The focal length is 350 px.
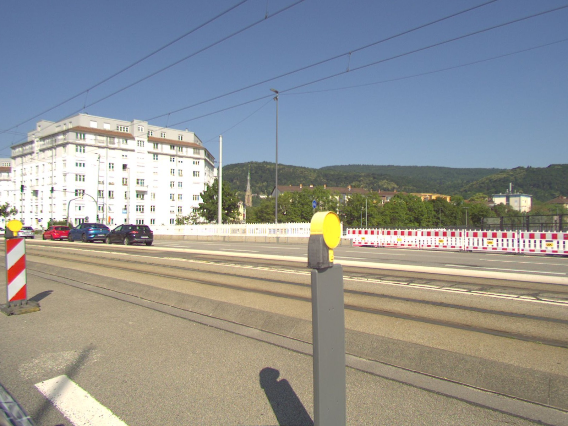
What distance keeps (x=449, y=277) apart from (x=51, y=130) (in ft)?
299

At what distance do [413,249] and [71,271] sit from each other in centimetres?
1680

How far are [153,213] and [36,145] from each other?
2957 cm

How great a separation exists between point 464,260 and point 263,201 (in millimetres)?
63530

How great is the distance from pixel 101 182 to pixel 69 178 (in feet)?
18.8

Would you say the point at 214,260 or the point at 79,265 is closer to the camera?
the point at 79,265

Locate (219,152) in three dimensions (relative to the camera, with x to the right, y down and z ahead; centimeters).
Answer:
(-631, -571, 3428)

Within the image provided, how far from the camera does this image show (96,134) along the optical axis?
234 ft

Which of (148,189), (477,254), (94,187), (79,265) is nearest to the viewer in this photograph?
(79,265)

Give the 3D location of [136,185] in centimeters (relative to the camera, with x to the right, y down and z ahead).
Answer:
(-3209, -577, 7593)

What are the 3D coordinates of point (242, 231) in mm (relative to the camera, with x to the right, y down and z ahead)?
(-3252, 1458, 27913)

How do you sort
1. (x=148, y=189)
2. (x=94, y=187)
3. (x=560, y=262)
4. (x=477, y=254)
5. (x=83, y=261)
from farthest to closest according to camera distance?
(x=148, y=189), (x=94, y=187), (x=477, y=254), (x=560, y=262), (x=83, y=261)

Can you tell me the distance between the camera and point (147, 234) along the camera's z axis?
896 inches

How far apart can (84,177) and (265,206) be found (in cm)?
3645

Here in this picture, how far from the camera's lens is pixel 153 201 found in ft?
257

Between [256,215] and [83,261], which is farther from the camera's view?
[256,215]

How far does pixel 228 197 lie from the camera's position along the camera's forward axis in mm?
68764

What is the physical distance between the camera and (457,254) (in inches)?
651

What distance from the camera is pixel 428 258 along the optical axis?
46.5ft

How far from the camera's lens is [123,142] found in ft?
244

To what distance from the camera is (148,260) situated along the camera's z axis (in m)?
11.7

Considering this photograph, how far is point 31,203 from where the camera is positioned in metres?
78.2
